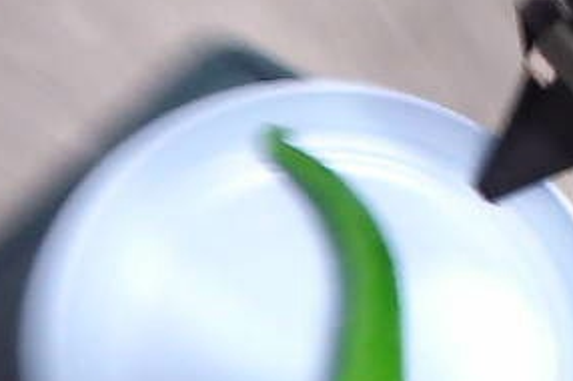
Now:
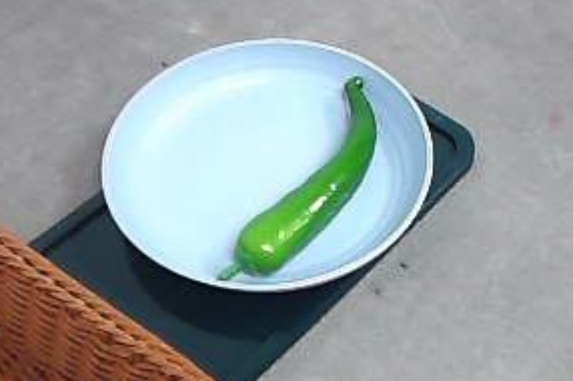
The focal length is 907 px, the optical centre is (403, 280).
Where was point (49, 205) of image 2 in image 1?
out of view
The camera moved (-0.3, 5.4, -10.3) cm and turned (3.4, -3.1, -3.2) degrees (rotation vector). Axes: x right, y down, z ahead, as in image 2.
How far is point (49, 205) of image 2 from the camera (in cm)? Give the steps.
In image 1: out of view, so can't triangulate
Estimated depth ≈ 56.8 cm
